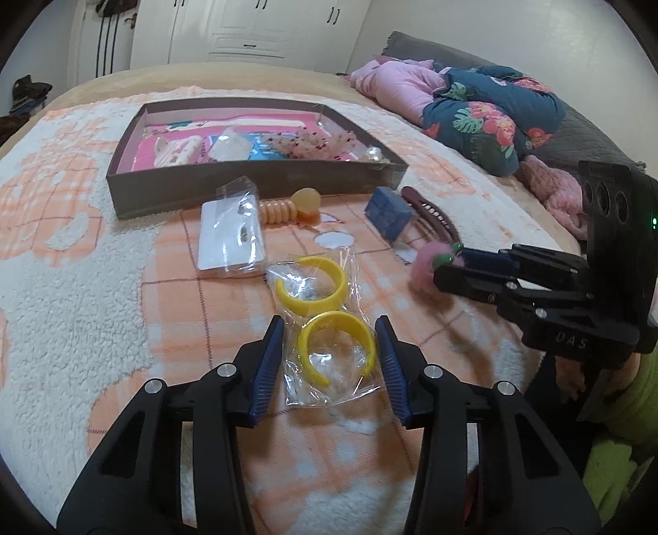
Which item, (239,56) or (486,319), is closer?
(486,319)

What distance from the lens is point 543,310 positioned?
8.9cm

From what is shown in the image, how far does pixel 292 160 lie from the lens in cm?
19.3

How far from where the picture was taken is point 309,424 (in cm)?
9.7

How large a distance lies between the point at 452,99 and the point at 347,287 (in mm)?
870

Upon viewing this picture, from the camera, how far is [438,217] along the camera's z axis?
239mm

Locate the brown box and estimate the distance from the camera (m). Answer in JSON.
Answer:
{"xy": [295, 175], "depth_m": 0.206}

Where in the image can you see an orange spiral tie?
(284, 210)

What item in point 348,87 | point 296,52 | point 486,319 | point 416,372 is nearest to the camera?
point 416,372

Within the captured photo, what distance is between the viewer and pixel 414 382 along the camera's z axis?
0.074 m

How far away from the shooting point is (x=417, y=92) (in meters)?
0.724

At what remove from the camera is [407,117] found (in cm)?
77.1

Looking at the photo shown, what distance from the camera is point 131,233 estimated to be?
14.1 cm

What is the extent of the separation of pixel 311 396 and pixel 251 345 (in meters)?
0.035

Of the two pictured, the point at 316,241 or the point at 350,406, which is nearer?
the point at 350,406

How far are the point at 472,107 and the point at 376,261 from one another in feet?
2.379

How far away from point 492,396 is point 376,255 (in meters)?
0.145

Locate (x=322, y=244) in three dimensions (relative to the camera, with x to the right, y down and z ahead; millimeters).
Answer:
(-5, -13, 187)

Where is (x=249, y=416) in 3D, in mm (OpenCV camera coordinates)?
(-23, 45, 62)
